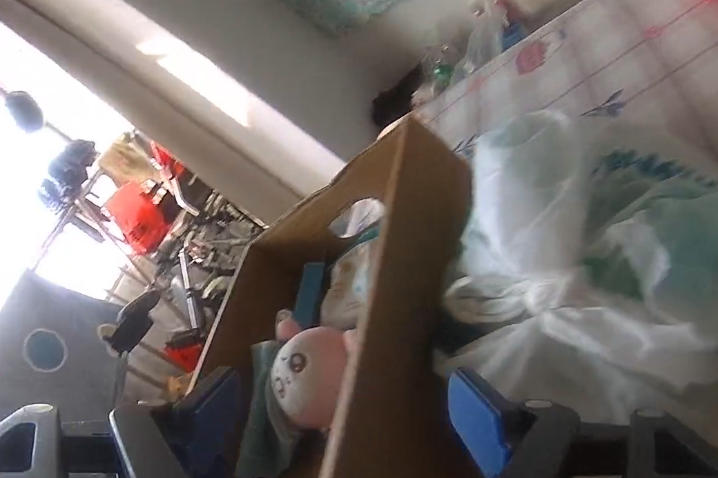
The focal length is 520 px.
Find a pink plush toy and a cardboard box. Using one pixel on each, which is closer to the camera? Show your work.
Pink plush toy: pixel (309, 364), depth ≈ 46.4 cm
Cardboard box: pixel (390, 461), depth ≈ 29.0 cm
Compare the depths: 29.0 < 46.4
Closer: cardboard box
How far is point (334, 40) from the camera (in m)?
2.095
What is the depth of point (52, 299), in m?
2.389
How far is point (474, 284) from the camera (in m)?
0.296
